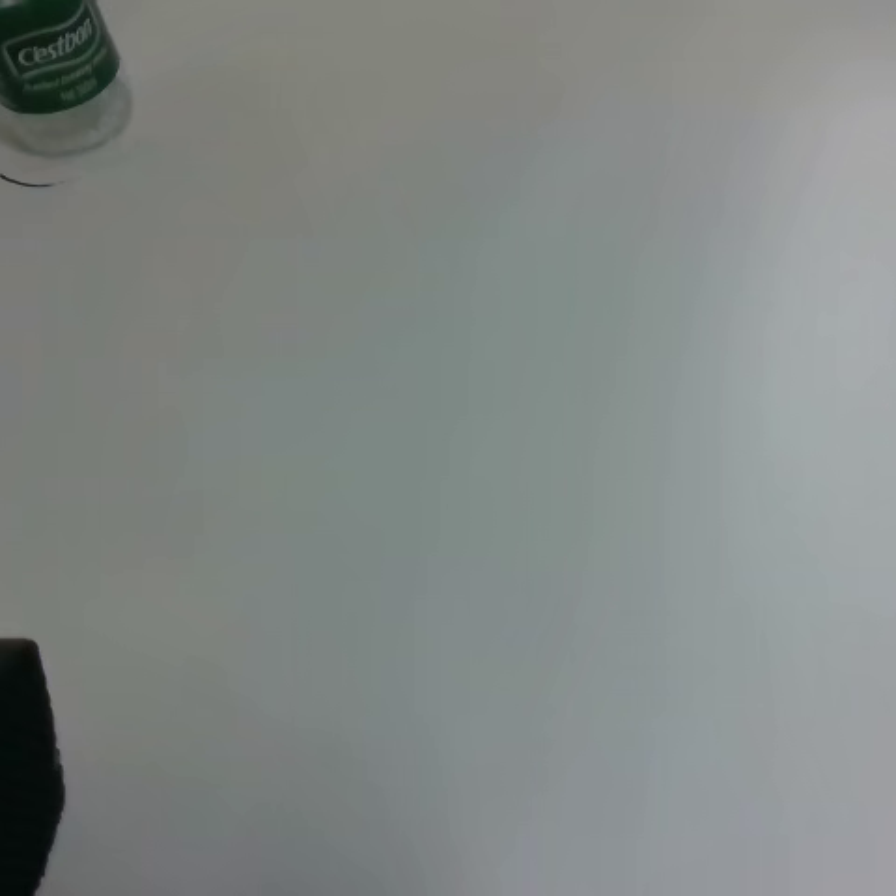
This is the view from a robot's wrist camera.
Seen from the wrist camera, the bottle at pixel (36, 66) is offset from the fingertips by 17.6 cm to the left.
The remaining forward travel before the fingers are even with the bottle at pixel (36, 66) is 38.3 cm.
